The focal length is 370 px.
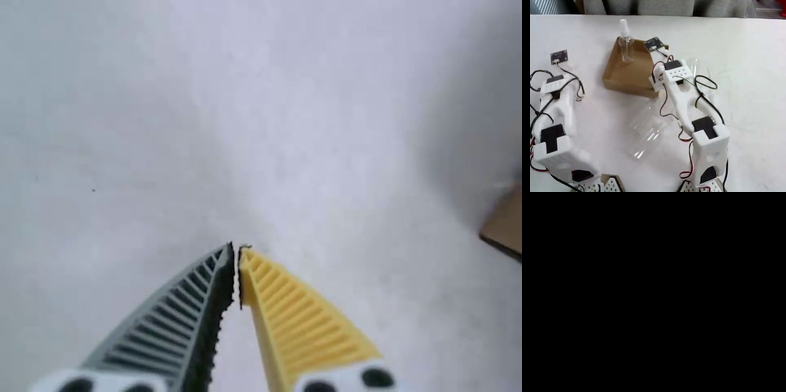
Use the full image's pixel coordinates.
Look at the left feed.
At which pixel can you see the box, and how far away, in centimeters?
(507, 228), 12.8 centimeters

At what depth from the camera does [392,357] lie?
5.48 inches

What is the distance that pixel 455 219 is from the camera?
0.130 metres

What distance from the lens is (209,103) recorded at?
124 mm

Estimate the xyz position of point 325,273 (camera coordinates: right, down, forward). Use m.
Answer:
(0.023, 0.028, 0.134)

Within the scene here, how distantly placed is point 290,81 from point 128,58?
0.054 meters

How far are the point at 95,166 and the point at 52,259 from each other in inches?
1.52

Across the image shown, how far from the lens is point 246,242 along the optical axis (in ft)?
0.435

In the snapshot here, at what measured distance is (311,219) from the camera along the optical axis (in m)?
0.130

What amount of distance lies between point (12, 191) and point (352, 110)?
0.122m

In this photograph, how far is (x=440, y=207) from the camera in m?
0.129

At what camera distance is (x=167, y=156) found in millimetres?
127

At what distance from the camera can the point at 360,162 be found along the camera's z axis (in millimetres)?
127

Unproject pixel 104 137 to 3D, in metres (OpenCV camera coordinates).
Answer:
(-0.054, -0.020, 0.127)
